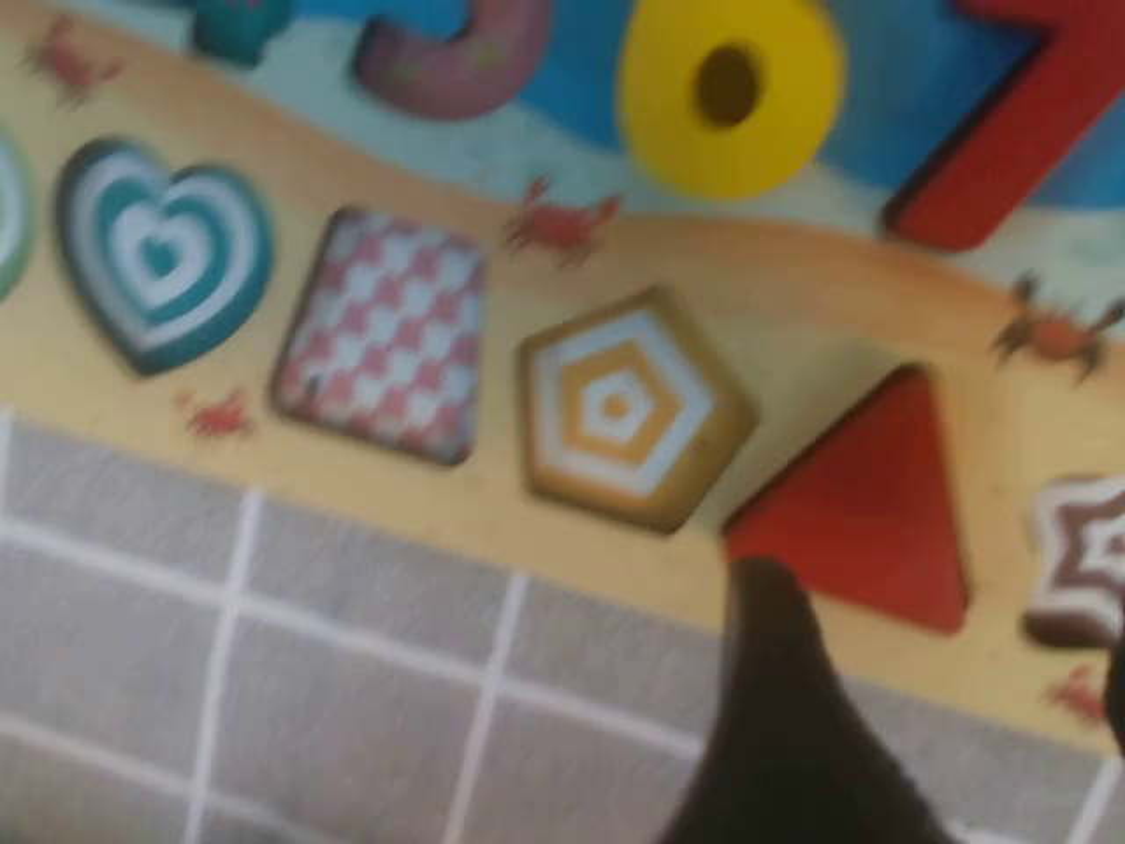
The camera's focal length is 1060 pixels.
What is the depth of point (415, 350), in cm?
16.8
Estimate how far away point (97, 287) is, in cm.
17.8
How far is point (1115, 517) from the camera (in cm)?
14.9
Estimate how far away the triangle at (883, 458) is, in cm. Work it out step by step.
Physical size ≈ 3.6 cm
Edges: (837, 598), (913, 370)
Size in pixels = sqrt((913 - 837)^2 + (598 - 370)^2) = 240 px
Distance from the camera = focal length * physical size / size in pixels = 1060 * 3.6 / 240 = 15.9 cm
